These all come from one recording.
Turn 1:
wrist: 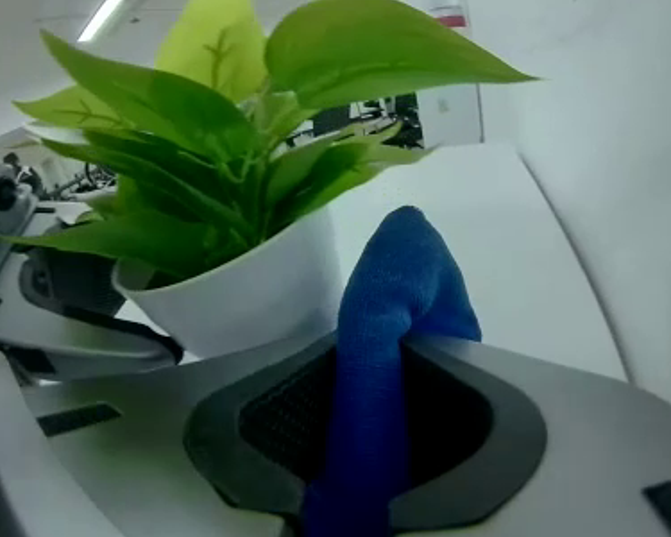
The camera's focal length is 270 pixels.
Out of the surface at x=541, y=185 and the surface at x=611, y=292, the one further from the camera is the surface at x=541, y=185.
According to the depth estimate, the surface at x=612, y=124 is 8.8 cm from the camera.
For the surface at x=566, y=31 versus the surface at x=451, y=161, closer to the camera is the surface at x=566, y=31.
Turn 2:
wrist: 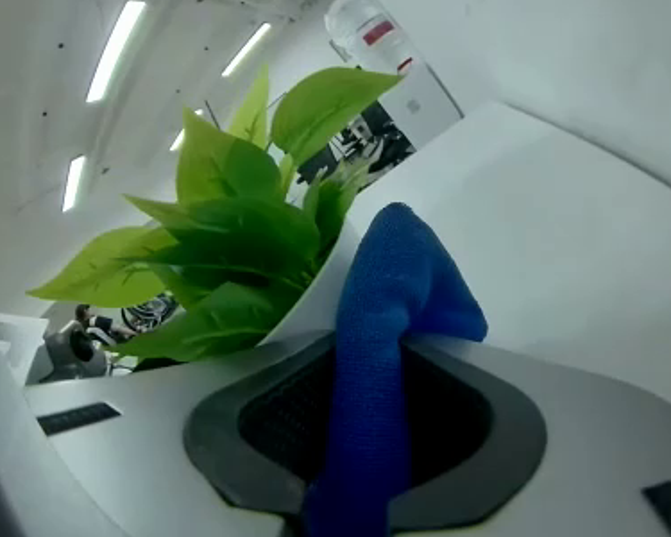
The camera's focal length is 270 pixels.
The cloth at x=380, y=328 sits 8.8 cm from the camera.
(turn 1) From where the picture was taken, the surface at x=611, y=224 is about 11.3 cm away.
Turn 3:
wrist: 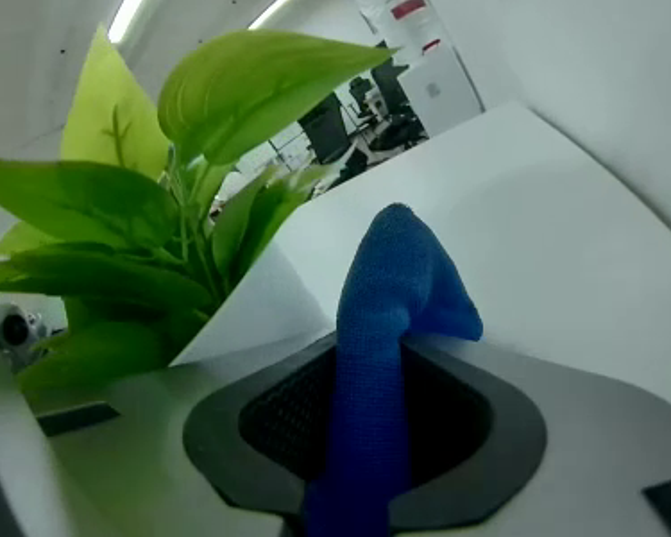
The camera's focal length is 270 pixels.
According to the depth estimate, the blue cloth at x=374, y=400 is 8.7 cm from the camera.
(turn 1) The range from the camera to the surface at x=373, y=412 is 9.1 cm.
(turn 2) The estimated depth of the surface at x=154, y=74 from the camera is 308.5 cm.
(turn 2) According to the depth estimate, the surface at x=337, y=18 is 90.0 cm from the camera.
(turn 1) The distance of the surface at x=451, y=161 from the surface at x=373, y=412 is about 36.5 cm.
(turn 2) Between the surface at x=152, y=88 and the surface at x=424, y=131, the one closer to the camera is the surface at x=424, y=131.
